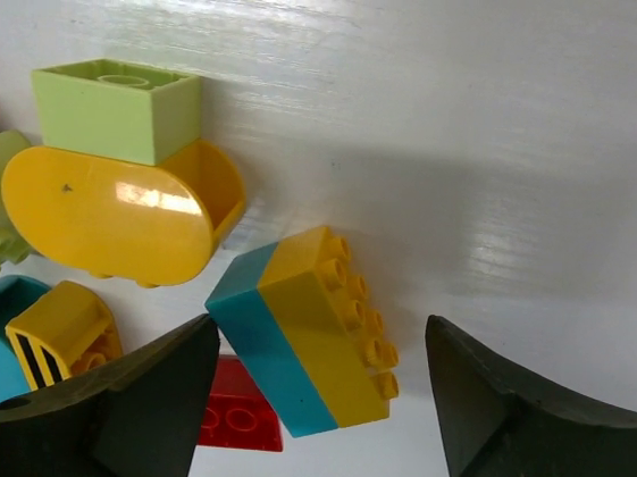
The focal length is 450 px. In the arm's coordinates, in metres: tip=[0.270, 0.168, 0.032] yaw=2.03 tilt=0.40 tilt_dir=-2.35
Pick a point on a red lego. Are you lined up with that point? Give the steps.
Red lego: at (241, 420)
Spot straight below the gripper: (320, 326)
Gap right in the image ≈ -0.033 m
Gap up in the image ≈ -0.049 m
Image right, in the arm's axes = (cos(yaw), sin(yaw)) = (cos(2.03), sin(2.03)) = (-0.443, 0.896)
Image up, in the arm's axes = (-sin(yaw), cos(yaw)) = (-0.896, -0.443)
Move = gap right × image right + gap up × image up = -0.033 × (-0.443, 0.896) + (-0.049) × (-0.896, -0.443) = (0.059, -0.008) m
Target = tip + move = (0.270, 0.168) + (0.059, -0.008) = (0.329, 0.160) m
Distance to move = √(0.059² + (-0.008)²) = 0.060 m
Lined up (within 0.02 m)? 0.060 ≥ 0.02, so no
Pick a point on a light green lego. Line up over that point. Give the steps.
Light green lego: at (130, 113)
Spot straight below the gripper: (320, 326)
Gap right in the image ≈ -0.045 m
Gap up in the image ≈ 0.069 m
Image right, in the arm's axes = (cos(yaw), sin(yaw)) = (cos(2.03), sin(2.03)) = (-0.443, 0.896)
Image up, in the arm's axes = (-sin(yaw), cos(yaw)) = (-0.896, -0.443)
Move = gap right × image right + gap up × image up = -0.045 × (-0.443, 0.896) + 0.069 × (-0.896, -0.443) = (-0.042, -0.071) m
Target = tip + move = (0.270, 0.168) + (-0.042, -0.071) = (0.228, 0.097) m
Distance to move = √((-0.042)² + (-0.071)²) = 0.082 m
Lined up before the move (within 0.02 m)? 0.082 ≥ 0.02, so no
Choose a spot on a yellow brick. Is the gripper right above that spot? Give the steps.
Yellow brick: at (317, 300)
Spot straight below the gripper: (320, 326)
Gap right in the image ≈ 0.002 m
Gap up in the image ≈ 0.018 m
Image right, in the arm's axes = (cos(yaw), sin(yaw)) = (cos(2.03), sin(2.03)) = (-0.443, 0.896)
Image up, in the arm's axes = (-sin(yaw), cos(yaw)) = (-0.896, -0.443)
Move = gap right × image right + gap up × image up = 0.002 × (-0.443, 0.896) + 0.018 × (-0.896, -0.443) = (-0.017, -0.006) m
Target = tip + move = (0.270, 0.168) + (-0.017, -0.006) = (0.253, 0.162) m
Distance to move = √((-0.017)² + (-0.006)²) = 0.018 m
Lined up (within 0.02 m)? 0.018 < 0.02, so yes
